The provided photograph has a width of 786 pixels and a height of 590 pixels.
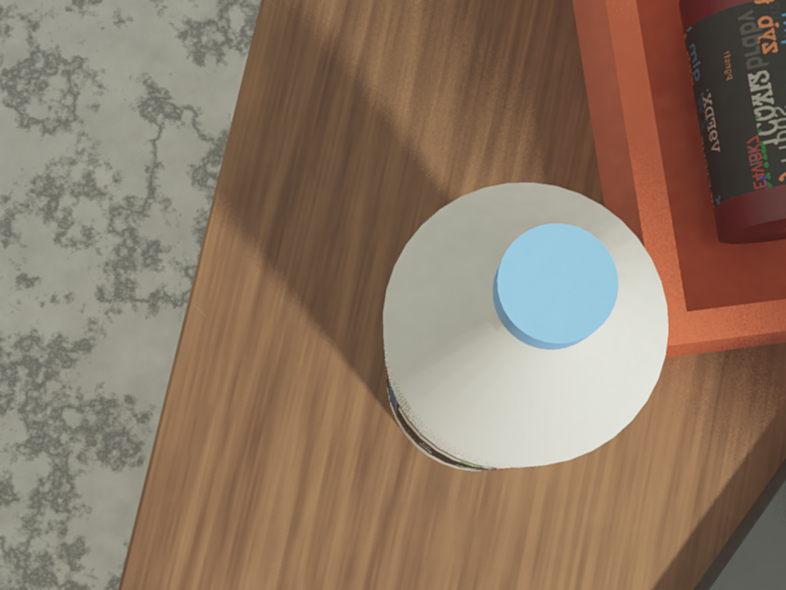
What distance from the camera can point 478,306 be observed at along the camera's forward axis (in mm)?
344

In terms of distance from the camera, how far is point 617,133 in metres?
0.582

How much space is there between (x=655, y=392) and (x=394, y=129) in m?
0.184

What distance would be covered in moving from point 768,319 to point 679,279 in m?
0.042

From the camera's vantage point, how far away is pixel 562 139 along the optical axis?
0.640 m

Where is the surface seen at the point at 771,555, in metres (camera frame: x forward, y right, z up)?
(0.588, 0.175, -0.120)

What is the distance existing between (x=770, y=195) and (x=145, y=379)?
0.784 metres

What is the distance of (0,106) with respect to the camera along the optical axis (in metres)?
1.266

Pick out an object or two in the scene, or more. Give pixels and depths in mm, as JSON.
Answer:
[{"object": "bottle", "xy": [521, 329], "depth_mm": 313}]

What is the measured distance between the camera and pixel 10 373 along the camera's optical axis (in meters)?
1.228

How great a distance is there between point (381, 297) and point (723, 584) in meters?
0.210

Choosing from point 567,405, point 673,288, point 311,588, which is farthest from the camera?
point 311,588

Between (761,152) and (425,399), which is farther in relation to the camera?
(761,152)

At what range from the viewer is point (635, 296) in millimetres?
365

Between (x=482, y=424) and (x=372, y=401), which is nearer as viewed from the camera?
(x=482, y=424)

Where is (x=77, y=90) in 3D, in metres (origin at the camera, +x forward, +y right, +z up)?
(1.269, -0.315, 0.204)

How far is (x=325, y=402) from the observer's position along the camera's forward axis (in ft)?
2.038

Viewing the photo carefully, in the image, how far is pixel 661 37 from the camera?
644mm
